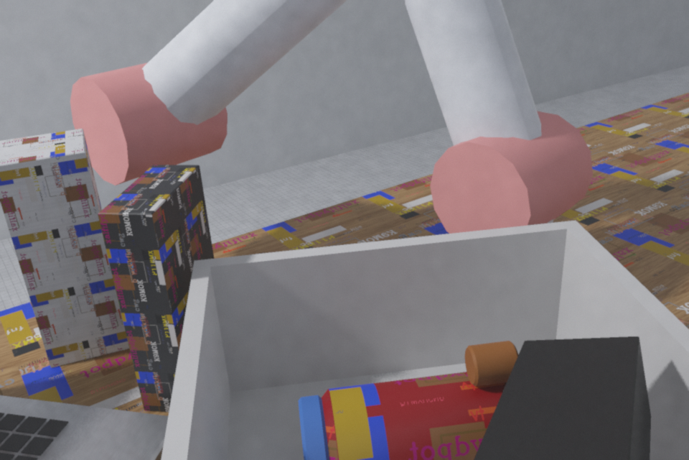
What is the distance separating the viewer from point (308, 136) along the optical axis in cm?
323.0

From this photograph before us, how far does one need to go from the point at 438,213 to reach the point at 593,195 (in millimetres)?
327

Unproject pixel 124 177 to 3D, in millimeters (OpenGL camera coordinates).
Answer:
(-209, 49, -638)

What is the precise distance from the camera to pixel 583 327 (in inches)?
20.02

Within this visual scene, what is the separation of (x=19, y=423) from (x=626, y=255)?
0.60 m

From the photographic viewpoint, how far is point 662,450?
1.359ft

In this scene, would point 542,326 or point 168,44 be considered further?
point 168,44

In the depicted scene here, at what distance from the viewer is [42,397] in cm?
55.9

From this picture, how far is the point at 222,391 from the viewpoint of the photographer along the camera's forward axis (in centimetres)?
49.2

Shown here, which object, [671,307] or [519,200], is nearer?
[519,200]

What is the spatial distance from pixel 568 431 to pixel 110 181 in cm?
50.7

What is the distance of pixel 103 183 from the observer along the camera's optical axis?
2798 mm

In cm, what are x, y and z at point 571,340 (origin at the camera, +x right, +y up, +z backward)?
(13.4, -6.5, -39.7)

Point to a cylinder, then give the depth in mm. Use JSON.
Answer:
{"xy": [490, 362], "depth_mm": 407}

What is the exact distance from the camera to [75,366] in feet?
1.95

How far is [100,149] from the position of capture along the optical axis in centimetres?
65.4

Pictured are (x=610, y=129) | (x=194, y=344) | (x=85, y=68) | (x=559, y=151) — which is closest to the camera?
(x=194, y=344)

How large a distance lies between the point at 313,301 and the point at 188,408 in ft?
0.59
